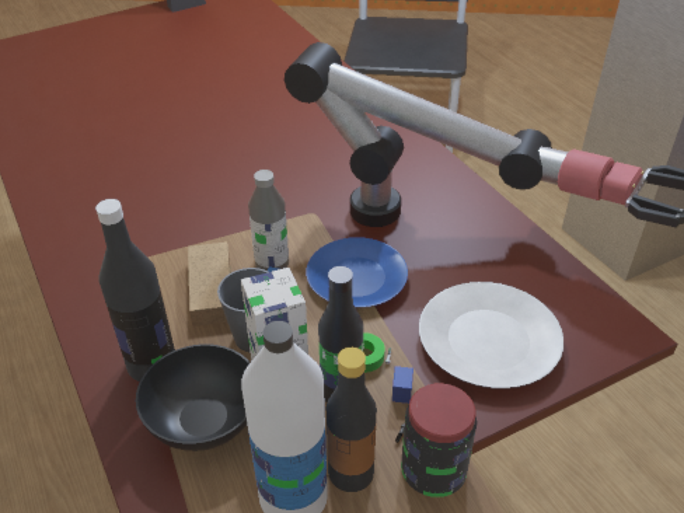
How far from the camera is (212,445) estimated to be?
3.113ft

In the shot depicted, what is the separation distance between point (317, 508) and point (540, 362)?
399mm

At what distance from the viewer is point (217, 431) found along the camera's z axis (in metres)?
1.019

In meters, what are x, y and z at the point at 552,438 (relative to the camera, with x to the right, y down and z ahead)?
(0.577, 0.499, 2.078)

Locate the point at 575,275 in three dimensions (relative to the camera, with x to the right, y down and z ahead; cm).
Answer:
(38.4, 3.2, 125.5)

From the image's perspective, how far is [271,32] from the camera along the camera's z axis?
1.929 m

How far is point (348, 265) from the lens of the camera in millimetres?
1265

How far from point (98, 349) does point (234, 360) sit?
0.238 m

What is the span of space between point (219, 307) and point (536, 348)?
483 mm

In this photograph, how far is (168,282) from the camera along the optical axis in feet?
4.077

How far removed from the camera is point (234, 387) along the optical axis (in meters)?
1.059

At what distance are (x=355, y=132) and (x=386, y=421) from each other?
487 mm

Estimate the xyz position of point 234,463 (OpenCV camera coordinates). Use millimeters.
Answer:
(-143, 276, 986)

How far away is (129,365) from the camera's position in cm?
106.8

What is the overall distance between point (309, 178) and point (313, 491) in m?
0.721

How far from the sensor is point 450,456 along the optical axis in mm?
884

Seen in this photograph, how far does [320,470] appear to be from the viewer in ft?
2.861

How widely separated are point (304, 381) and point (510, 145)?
64.9cm
